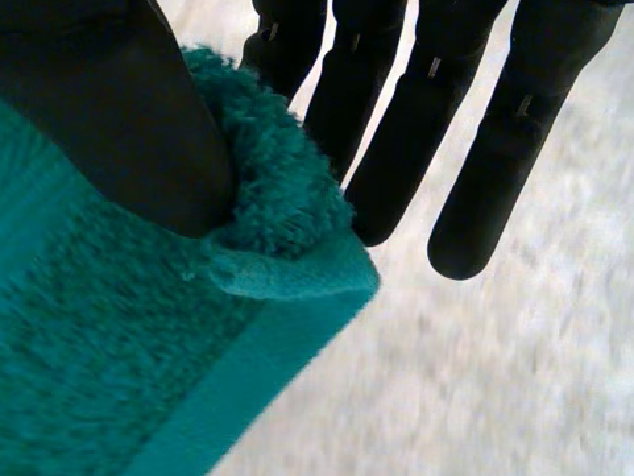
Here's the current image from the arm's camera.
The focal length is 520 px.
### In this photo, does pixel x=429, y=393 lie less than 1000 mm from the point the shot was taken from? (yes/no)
yes

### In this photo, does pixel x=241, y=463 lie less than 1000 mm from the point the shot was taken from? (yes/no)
yes

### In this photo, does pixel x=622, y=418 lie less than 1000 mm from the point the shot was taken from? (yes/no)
yes

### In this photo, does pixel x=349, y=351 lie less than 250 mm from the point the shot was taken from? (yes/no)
no

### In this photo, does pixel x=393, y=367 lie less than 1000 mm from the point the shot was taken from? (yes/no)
yes

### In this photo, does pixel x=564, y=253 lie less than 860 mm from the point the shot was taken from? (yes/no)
yes

